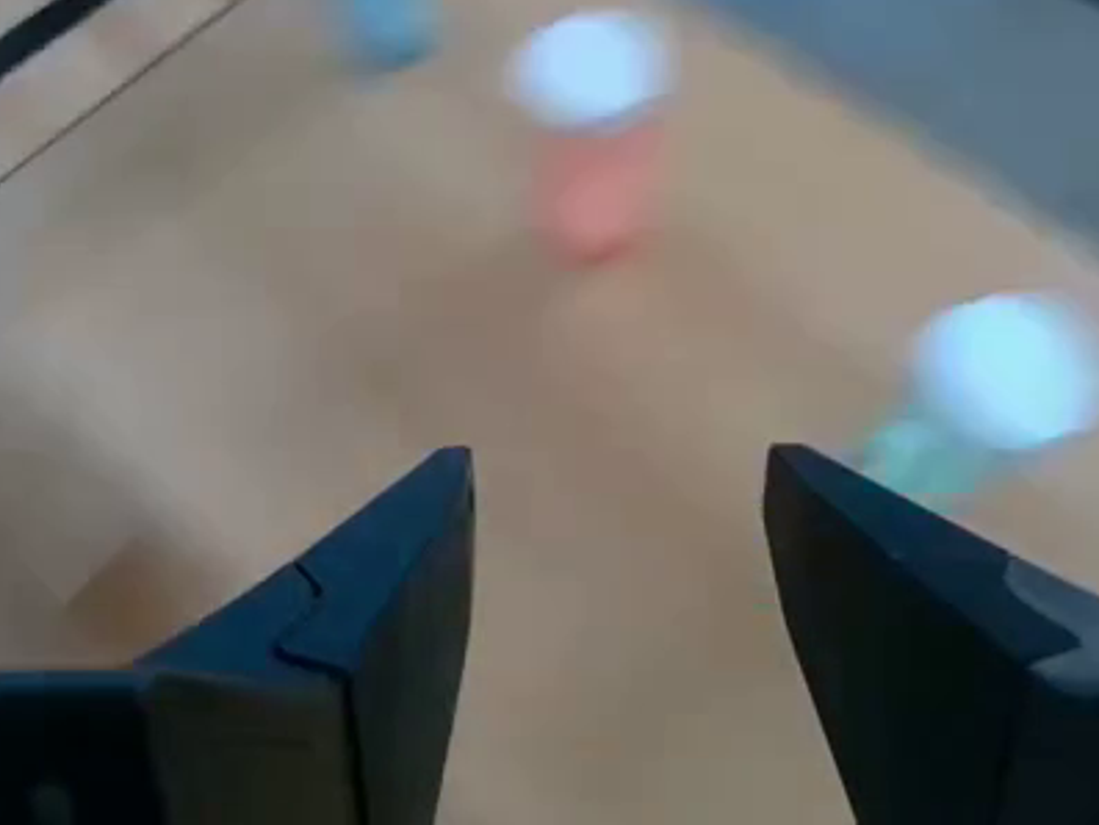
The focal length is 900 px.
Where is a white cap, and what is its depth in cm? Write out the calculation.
Pixel: (1009, 352)
Endpoints: (1013, 294), (1013, 449)
Size in pixels = 449 - 294 = 155 px
Physical size: about 2.6 cm
Depth = focal length * physical size / size in pixels = 900 * 2.6 / 155 = 15.1 cm
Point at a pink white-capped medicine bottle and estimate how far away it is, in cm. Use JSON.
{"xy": [591, 73], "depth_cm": 17.4}
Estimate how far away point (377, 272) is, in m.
0.228
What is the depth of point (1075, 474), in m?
0.200
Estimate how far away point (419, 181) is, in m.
0.239
